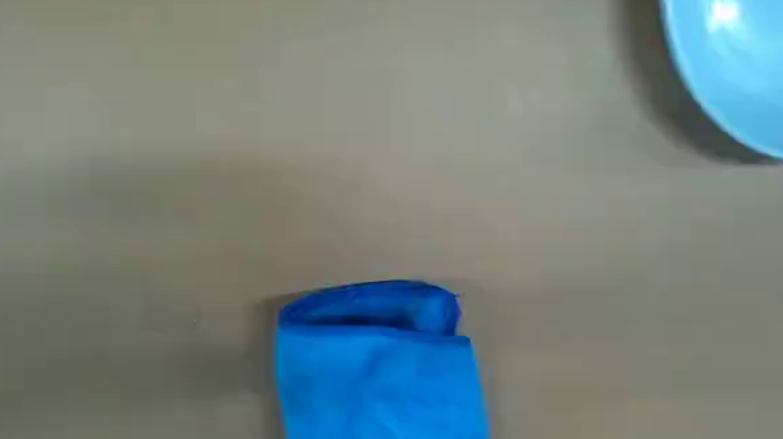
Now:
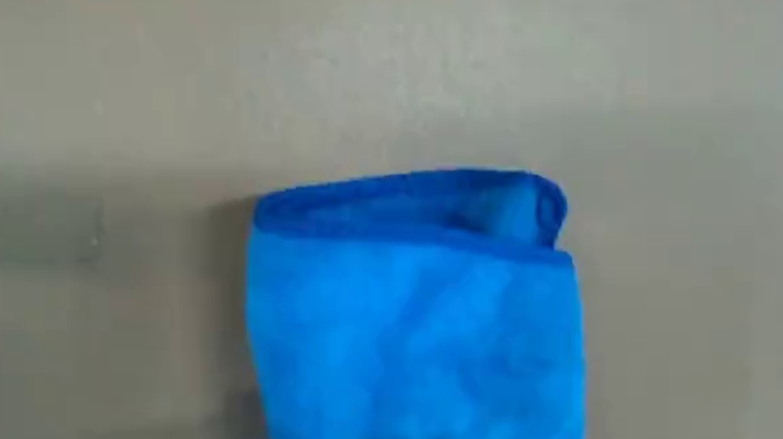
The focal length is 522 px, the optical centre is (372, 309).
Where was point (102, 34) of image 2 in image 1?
[200, 216]
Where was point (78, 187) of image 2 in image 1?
[186, 295]
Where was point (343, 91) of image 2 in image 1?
[333, 238]
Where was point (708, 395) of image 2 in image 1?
[595, 418]
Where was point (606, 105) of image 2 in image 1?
[502, 236]
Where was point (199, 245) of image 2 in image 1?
[251, 324]
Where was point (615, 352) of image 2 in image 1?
[521, 388]
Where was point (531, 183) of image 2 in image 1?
[441, 295]
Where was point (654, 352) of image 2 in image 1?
[551, 389]
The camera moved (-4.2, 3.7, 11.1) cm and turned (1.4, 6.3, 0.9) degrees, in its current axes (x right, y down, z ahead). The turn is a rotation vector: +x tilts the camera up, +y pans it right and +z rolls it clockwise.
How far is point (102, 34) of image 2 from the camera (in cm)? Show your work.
In image 1: (200, 216)
Lens distortion: small
With the camera's turn undone = (200, 216) rotated by (-1.4, -6.3, -0.9) degrees = (133, 229)
Disparity in y = 229 − 34 = 195 px
Pixels from centre = 229 − 309 = -80 px
Depth = (focal length × move down − pixels from centre × move ahead) / disparity = (522 × 3.7 − (-80) × 11.1) / 195 = (1931.4 − (-888)) / 195 = 2819.4 / 195 = 14.5 cm
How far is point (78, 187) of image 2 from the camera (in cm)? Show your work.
In image 1: (186, 295)
Lens distortion: small
With the camera's turn undone = (186, 295) rotated by (-1.4, -6.3, -0.9) degrees = (118, 311)
Disparity in y = 311 − 187 = 124 px
Pixels from centre = 311 − 309 = 2 px
Depth = (focal length × move down − pixels from centre × move ahead) / disparity = (522 × 3.7 − 2 × 11.1) / 124 = (1931.4 − 22.2) / 124 = 1909.2 / 124 = 15.4 cm
